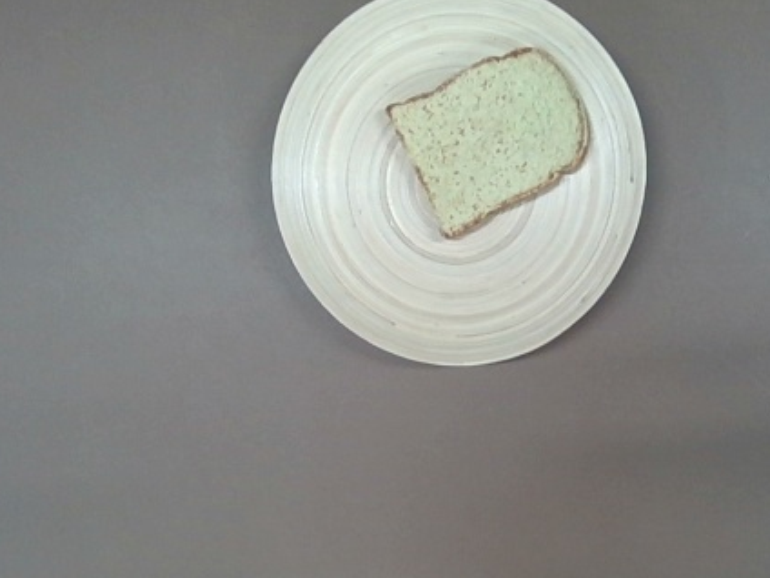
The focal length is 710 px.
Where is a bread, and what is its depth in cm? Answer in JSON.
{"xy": [491, 135], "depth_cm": 56.7}
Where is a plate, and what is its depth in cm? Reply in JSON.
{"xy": [425, 288], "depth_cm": 61.0}
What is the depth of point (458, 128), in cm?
56.9
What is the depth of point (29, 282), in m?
0.63
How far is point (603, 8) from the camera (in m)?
0.58
